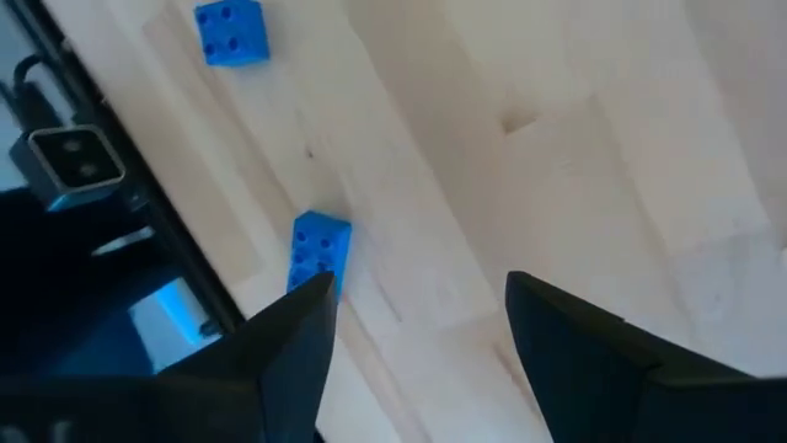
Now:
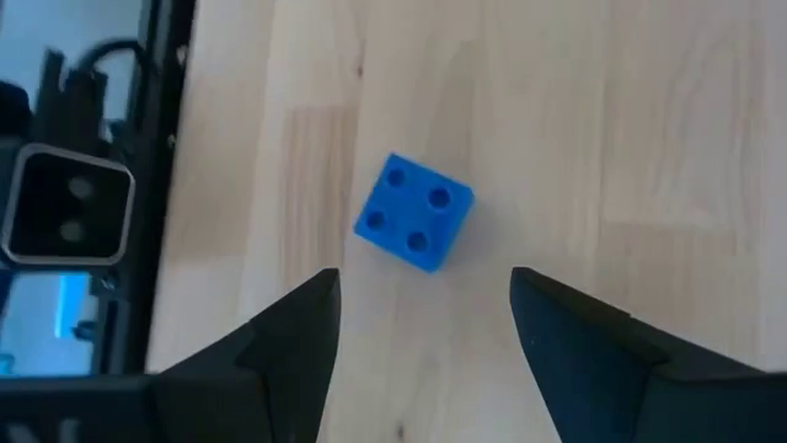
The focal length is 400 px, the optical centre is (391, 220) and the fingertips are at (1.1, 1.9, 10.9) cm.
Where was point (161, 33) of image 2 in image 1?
[44, 41]
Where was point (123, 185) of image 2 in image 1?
[93, 136]
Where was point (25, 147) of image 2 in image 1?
[29, 137]
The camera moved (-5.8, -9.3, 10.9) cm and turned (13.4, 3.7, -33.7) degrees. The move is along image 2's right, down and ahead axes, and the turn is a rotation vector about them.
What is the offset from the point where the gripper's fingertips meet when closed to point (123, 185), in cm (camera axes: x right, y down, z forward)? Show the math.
Same point in image 1: (93, 136)
Lens distortion: small
Without the rotation = (93, 136) rotated by (-13.4, -3.7, 33.7) degrees = (145, 70)
Shift in y = 70 - 185 = -115 px
Pixels from centre = 70 - 220 = -150 px
Depth = (focal length * move down - pixels from centre * move ahead) / shift = (400 * (-9.3) - (-150) * 10.9) / (-115) = (-3720 - (-1635)) / (-115) = -2085 / (-115) = 18.1 cm
Right of the camera ~ -12.3 cm
Down from the camera ~ -1.6 cm
Offset = (right, down, depth) - fingertips = (-12.3, -1.6, 18.1) - (1.1, 1.9, 10.9) = (-13.4, -3.5, 7.2) cm
Would closing now pinch that exact spot? no
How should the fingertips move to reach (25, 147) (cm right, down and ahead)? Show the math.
Same point in image 1: (29, 137)
Lens distortion: small
Without the rotation = (29, 137) rotated by (-13.4, -3.7, 33.7) degrees = (92, 36)
Shift in y = 36 - 147 = -111 px
Pixels from centre = 36 - 220 = -184 px
Depth = (focal length * move down - pixels from centre * move ahead) / shift = (400 * (-9.3) - (-184) * 10.9) / (-111) = (-3720 - (-2005.6)) / (-111) = -1714.4 / (-111) = 15.4 cm
Right of the camera ~ -14.3 cm
Down from the camera ~ -2.8 cm
Offset = (right, down, depth) - fingertips = (-14.3, -2.8, 15.4) - (1.1, 1.9, 10.9) = (-15.4, -4.7, 4.5) cm
Would closing now pinch that exact spot? no
